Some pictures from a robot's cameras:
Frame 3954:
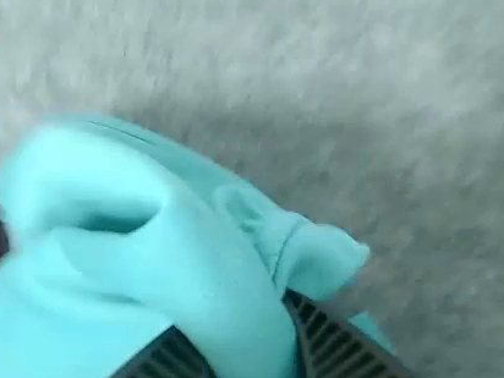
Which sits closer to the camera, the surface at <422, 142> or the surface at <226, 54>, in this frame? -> surface at <422, 142>
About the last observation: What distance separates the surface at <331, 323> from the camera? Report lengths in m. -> 0.116
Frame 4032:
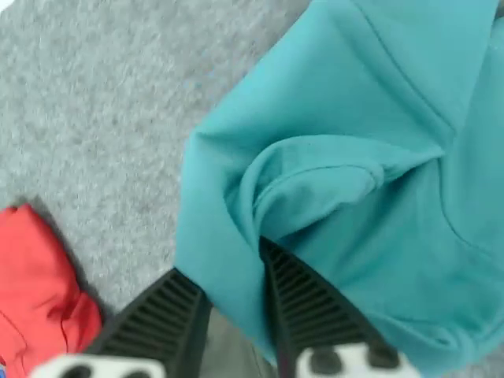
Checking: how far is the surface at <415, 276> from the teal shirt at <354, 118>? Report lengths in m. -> 0.076
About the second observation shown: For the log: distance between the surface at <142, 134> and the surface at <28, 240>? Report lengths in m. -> 0.117
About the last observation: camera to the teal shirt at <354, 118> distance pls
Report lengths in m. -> 0.146
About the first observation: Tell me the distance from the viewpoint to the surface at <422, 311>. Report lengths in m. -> 0.204
